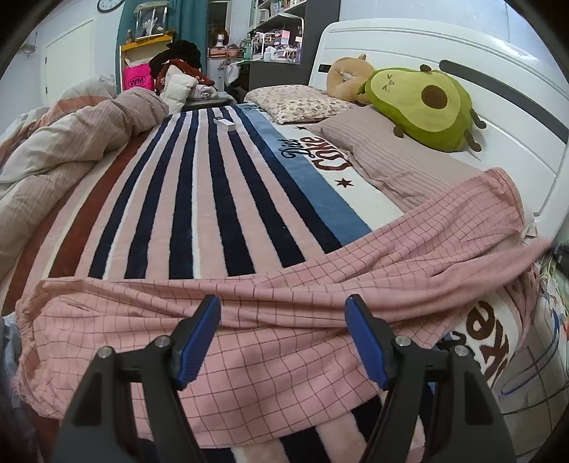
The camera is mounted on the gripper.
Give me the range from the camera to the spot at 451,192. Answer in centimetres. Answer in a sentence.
From the lens, the spot at 451,192 is about 27.9 cm away.

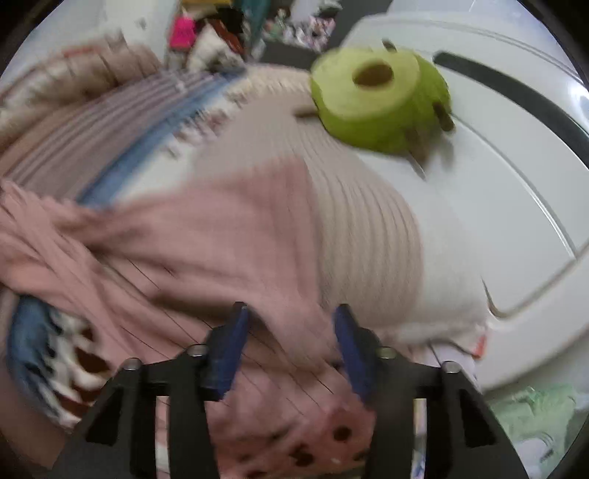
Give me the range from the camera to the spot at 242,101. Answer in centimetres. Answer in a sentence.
From the lens, the spot at 242,101 is about 64.0 cm away.

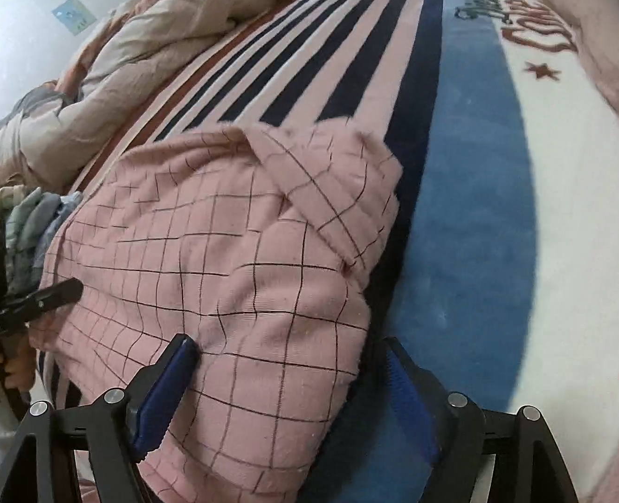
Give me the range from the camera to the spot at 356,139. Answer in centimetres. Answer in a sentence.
From the lens, the spot at 356,139 is about 12.3 cm away.

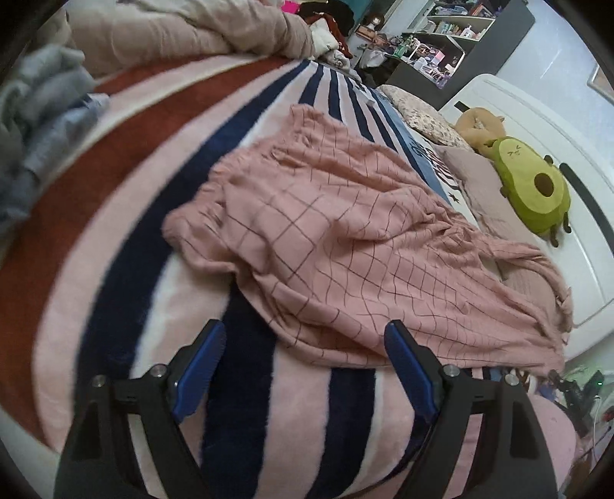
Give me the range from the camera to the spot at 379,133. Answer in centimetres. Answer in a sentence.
From the lens, the spot at 379,133 is about 48.3 cm away.

